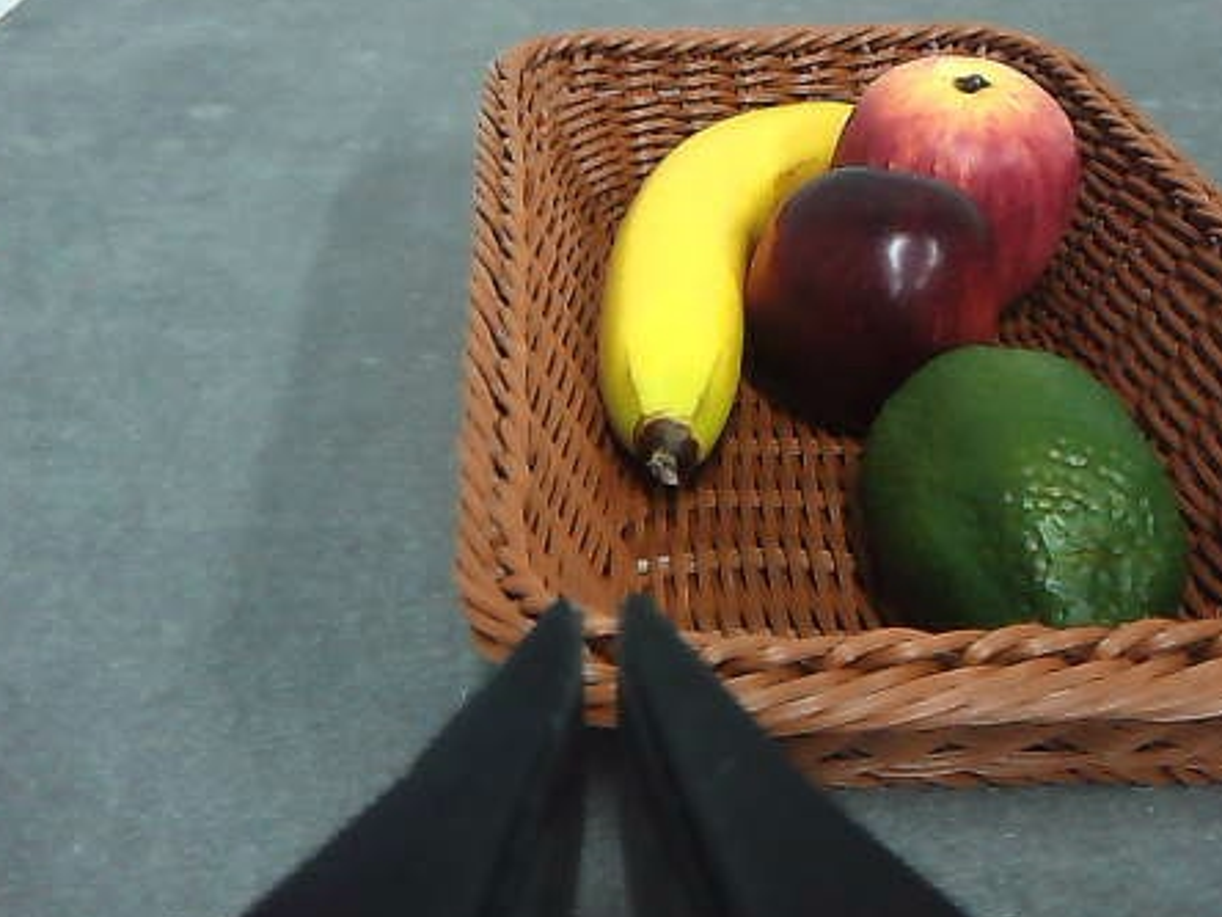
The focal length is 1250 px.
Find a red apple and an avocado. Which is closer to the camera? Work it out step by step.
Red apple: at (967, 147), depth ≈ 33.6 cm
Avocado: at (1019, 488), depth ≈ 23.3 cm
Comparison: 23.3 < 33.6
Answer: avocado
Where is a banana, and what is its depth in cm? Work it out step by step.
Position in the image: (683, 276)
Opposite edges: (617, 237), (745, 288)
Span in pixels = sqrt((745 - 617)^2 + (288 - 237)^2) = 138 px
Physical span ≈ 3.8 cm
Depth = focal length * physical span / span in pixels = 1250 * 3.8 / 138 = 34.4 cm
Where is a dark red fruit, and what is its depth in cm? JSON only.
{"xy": [868, 287], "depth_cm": 30.1}
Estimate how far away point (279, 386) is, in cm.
36.3
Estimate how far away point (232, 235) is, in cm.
44.2
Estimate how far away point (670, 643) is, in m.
0.11
